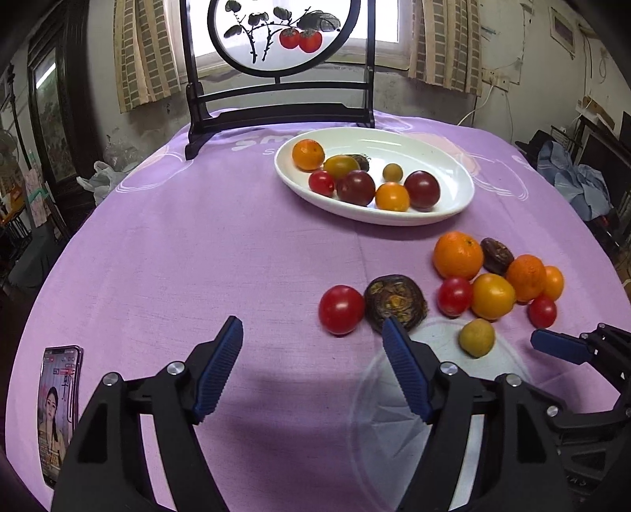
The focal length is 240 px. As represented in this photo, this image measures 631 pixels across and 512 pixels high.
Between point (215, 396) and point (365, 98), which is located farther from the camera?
point (365, 98)

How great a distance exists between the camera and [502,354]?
13.6cm

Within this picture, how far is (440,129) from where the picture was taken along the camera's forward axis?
436mm

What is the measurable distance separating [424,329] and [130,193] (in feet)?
1.395

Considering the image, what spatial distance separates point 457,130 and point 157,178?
646 millimetres

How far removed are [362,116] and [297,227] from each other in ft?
1.037

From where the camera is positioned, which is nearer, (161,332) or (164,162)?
(161,332)

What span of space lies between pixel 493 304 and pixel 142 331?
27.7 centimetres

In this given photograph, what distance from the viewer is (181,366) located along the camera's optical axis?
7.2 cm

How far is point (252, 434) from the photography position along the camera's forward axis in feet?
0.376

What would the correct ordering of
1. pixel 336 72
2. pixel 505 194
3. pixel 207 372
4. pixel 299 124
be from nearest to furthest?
pixel 207 372
pixel 505 194
pixel 299 124
pixel 336 72

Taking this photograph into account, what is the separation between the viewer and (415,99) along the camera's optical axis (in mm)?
845

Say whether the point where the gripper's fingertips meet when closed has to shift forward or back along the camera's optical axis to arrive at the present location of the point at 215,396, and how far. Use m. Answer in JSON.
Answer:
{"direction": "back", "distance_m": 0.056}

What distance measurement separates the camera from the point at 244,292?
0.608 ft

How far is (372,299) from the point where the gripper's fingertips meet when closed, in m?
0.051

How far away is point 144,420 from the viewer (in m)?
0.109

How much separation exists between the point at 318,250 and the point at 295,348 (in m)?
0.092

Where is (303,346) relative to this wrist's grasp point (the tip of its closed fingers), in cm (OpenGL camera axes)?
(-0.5, -2.4, -2.5)

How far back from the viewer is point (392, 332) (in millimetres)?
103

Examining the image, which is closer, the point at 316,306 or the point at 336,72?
the point at 316,306

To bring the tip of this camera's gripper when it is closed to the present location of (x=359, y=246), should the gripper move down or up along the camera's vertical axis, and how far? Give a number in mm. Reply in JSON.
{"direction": "up", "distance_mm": 46}

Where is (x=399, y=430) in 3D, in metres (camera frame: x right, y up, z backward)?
(0.053, -0.104, -0.113)

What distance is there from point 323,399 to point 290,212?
0.185 metres

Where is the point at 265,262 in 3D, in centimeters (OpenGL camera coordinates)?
(-4.0, -0.2, -20.7)

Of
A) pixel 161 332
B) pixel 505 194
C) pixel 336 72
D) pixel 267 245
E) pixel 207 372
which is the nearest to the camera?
pixel 207 372

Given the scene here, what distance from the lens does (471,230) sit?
0.232 metres

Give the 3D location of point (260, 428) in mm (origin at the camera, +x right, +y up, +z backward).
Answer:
(-31, -102, -118)
